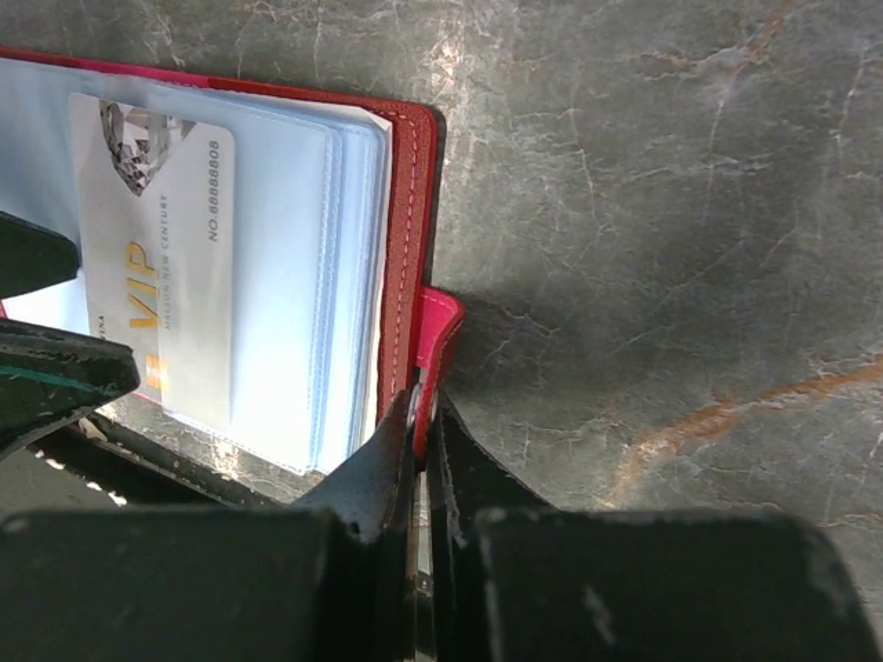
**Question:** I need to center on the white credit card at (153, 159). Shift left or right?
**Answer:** left

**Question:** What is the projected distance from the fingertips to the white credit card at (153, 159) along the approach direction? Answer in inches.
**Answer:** 2 in

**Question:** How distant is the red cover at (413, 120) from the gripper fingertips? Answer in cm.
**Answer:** 7 cm

